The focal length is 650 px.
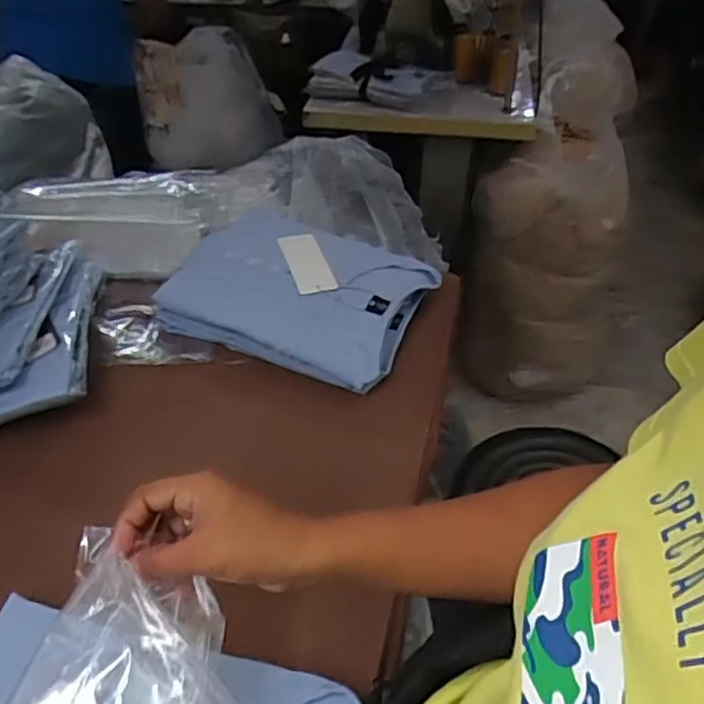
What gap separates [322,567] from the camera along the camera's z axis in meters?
0.397

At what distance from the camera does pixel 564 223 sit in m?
1.411

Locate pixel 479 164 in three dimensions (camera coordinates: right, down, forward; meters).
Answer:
(0.305, -0.448, 1.559)

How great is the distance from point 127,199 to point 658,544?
78.7 cm

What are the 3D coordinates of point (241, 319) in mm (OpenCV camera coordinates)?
(-122, -36, 717)

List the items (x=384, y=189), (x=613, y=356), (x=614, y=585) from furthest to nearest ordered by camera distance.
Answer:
(x=613, y=356), (x=384, y=189), (x=614, y=585)

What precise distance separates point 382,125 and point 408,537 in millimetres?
1230

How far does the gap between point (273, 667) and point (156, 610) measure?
11.1 cm

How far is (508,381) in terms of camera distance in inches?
68.40

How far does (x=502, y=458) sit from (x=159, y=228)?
2.084 ft

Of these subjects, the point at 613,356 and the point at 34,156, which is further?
the point at 613,356

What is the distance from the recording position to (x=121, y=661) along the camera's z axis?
38.4 centimetres

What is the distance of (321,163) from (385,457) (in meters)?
0.554

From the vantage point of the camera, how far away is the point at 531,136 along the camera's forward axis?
4.896ft

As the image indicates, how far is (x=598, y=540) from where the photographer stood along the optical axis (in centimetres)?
23.8

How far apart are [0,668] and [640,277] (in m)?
2.031

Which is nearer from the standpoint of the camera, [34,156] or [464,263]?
[34,156]

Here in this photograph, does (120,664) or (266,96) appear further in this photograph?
(266,96)

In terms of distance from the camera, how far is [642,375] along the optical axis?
5.895ft

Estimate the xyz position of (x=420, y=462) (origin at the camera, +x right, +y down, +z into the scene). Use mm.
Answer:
(66, 108, 636)

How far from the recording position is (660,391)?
1.808 meters

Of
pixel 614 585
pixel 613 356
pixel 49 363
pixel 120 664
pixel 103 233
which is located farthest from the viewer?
pixel 613 356

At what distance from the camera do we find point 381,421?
2.165 feet
